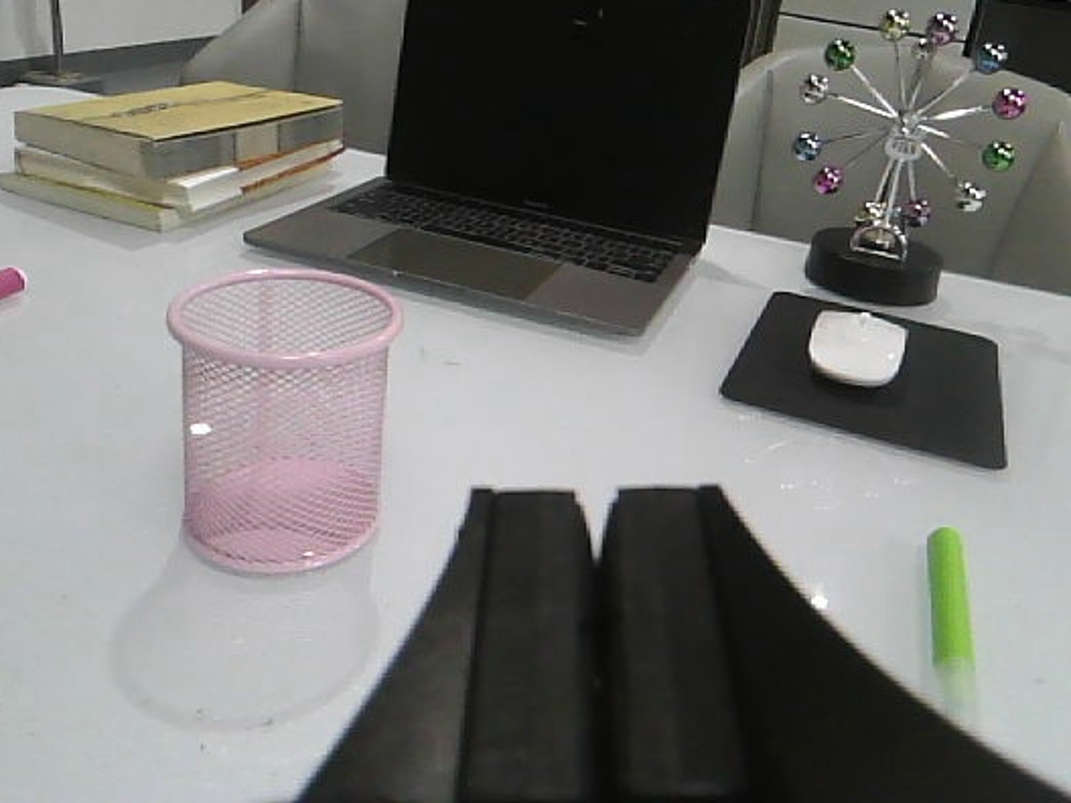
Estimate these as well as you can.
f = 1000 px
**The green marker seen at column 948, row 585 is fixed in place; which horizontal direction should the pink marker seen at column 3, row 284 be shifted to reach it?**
right

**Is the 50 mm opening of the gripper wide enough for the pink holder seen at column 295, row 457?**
Nope

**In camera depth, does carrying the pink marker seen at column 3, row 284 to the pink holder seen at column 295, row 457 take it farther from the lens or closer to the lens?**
closer

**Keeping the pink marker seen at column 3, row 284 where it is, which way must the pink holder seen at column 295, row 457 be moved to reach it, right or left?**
left

